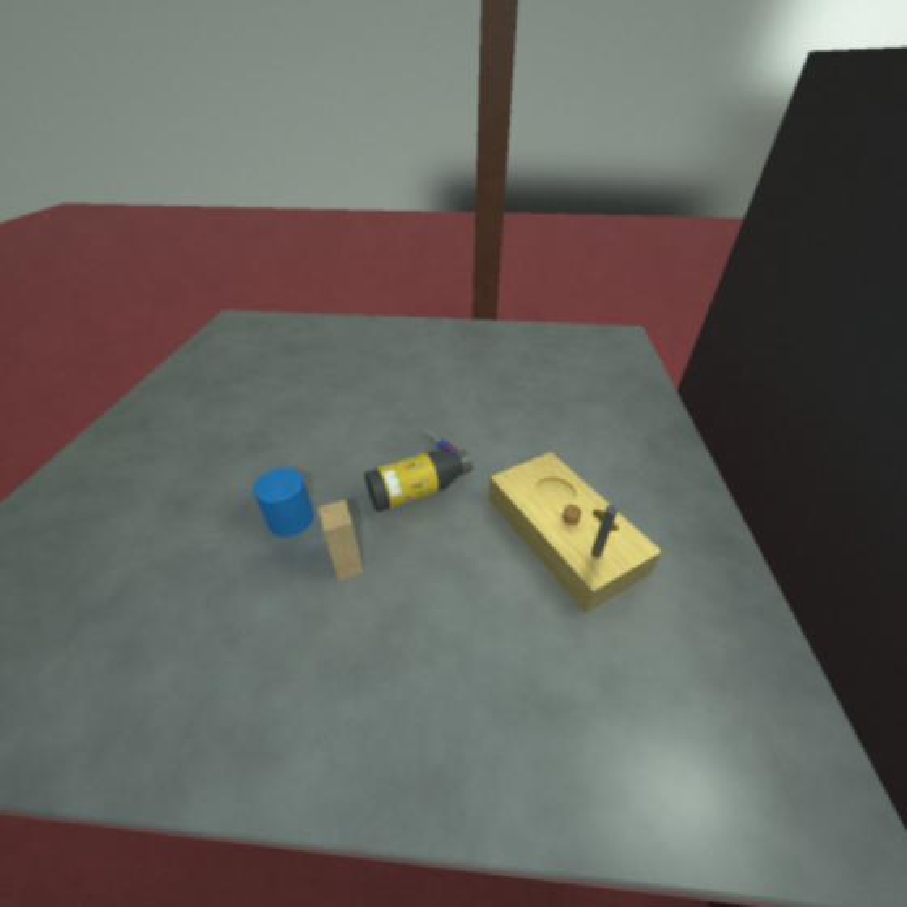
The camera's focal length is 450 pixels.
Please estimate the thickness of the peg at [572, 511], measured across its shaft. 2 cm
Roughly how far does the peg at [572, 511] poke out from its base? 1 cm
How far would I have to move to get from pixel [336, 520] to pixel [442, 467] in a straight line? 16 cm
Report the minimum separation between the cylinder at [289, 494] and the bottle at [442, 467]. 7 cm
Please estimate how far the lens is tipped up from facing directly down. 49 degrees
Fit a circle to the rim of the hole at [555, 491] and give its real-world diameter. 5 cm
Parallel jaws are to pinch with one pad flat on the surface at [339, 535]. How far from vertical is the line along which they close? 89 degrees
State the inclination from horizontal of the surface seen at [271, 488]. 0 degrees
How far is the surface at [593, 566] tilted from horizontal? 1 degree
